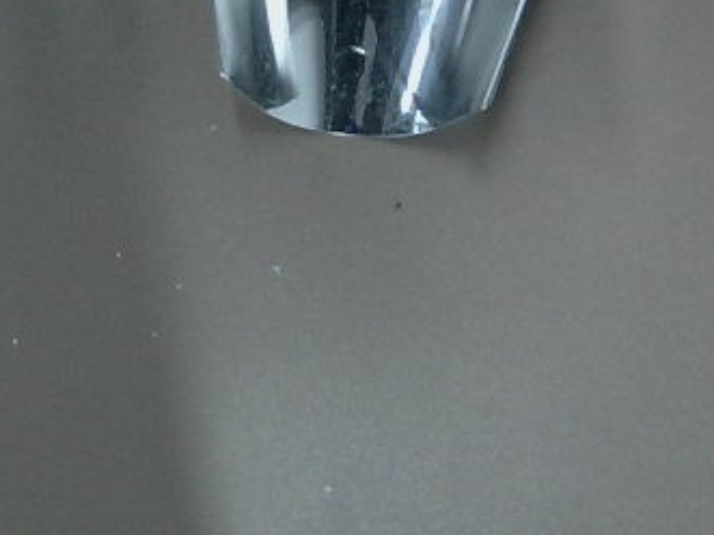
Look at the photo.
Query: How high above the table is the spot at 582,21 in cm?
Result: approximately 0.0 centimeters
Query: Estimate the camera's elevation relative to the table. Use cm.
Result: approximately 27.3 centimeters
